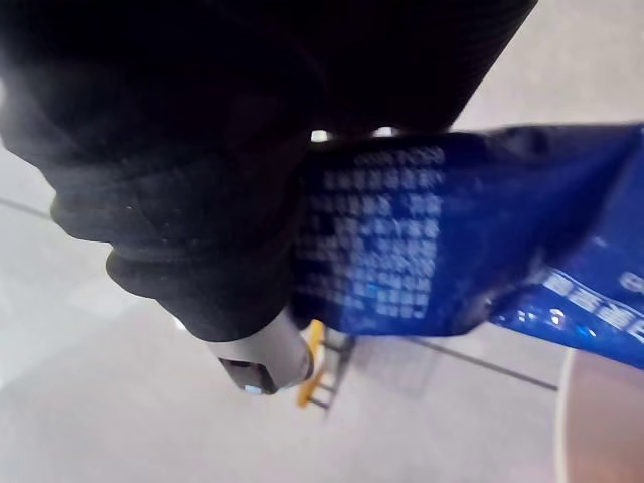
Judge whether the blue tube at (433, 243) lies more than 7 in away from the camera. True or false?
false
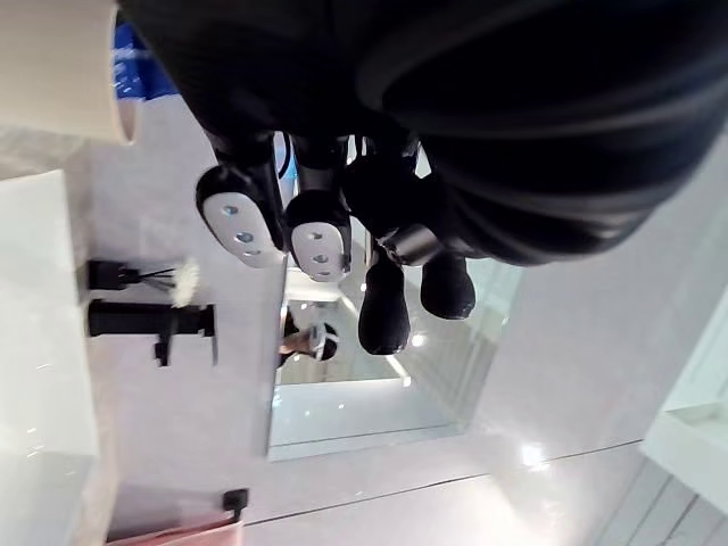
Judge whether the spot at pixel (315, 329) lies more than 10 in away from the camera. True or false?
true
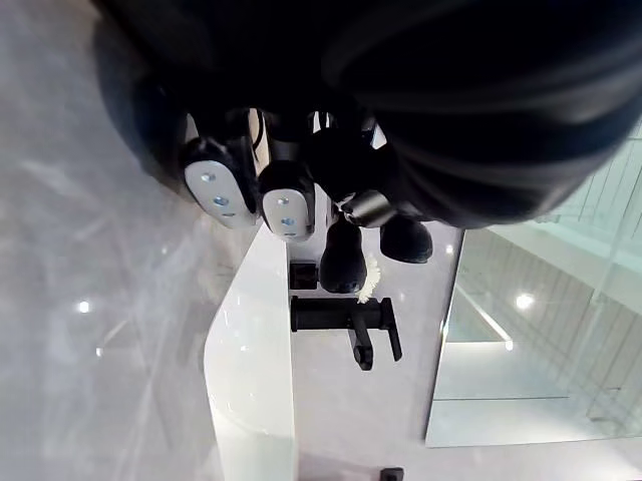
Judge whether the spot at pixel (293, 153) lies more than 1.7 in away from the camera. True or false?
true
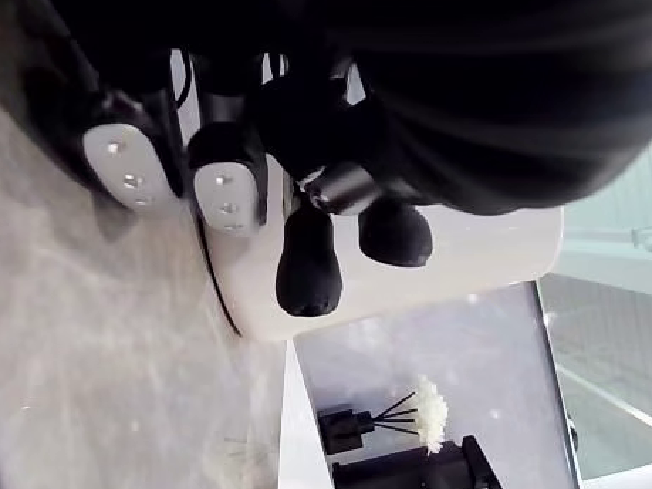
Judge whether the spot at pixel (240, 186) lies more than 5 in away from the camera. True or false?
false
